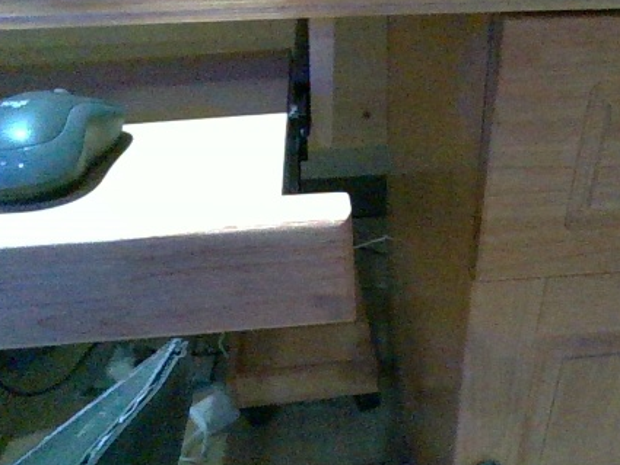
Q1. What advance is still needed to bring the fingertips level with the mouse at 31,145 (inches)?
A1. 5.9 inches

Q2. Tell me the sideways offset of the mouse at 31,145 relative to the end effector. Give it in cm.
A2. left by 15.1 centimetres

